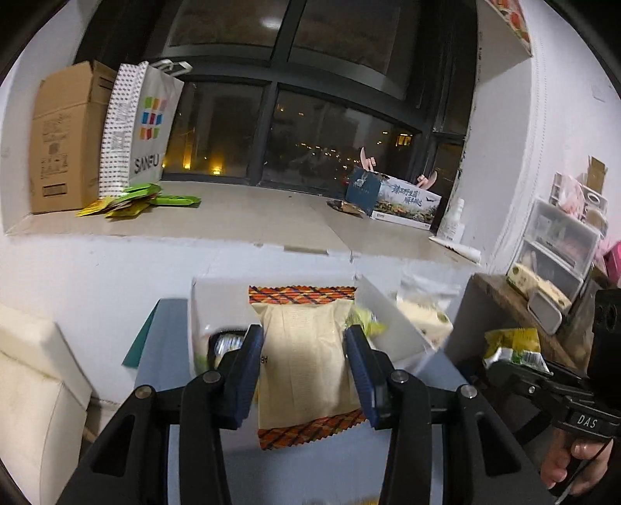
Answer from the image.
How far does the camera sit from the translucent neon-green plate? I don't see the translucent neon-green plate anywhere in the frame.
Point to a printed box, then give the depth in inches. 400,202, 31.0 inches
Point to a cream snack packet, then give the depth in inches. 303,373, 4.3 inches
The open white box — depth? Its depth is about 13.8 inches.
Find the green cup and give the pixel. I don't see the green cup anywhere in the frame.
